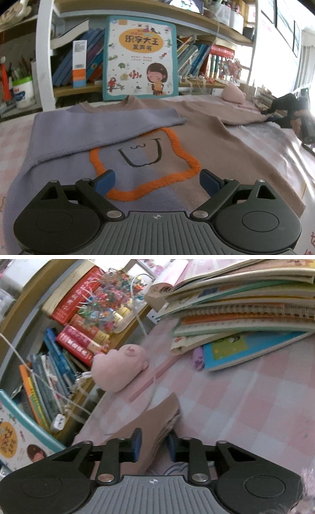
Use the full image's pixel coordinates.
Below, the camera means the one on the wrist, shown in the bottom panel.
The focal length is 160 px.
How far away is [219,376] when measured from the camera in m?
0.17

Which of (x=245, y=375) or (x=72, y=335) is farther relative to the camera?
(x=72, y=335)

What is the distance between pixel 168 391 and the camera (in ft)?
0.69

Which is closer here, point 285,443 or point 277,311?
point 285,443

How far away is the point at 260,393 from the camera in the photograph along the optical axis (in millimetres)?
119

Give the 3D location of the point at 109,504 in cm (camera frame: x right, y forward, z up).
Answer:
(-1.5, 3.9, -3.8)

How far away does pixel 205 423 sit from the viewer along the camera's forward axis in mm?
145

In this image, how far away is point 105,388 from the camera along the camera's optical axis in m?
0.30

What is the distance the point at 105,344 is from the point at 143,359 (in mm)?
203

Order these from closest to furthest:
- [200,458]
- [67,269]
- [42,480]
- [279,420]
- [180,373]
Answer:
[42,480] < [200,458] < [279,420] < [180,373] < [67,269]

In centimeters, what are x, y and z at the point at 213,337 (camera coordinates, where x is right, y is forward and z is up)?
(6.8, 17.9, 6.0)

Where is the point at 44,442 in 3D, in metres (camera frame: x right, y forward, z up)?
(-0.292, 0.317, -0.142)

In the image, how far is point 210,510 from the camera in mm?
37

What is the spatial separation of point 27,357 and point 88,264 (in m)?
0.33

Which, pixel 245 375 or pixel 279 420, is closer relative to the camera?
pixel 279 420

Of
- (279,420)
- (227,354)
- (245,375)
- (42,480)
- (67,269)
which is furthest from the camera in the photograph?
(67,269)

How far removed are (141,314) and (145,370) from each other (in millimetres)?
199

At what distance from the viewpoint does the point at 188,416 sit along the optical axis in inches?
6.48

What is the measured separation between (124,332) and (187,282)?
262mm

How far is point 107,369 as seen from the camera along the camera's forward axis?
0.888ft

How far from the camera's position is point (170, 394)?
8.04 inches

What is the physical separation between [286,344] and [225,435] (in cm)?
10.8

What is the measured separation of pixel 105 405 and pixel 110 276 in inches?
13.50
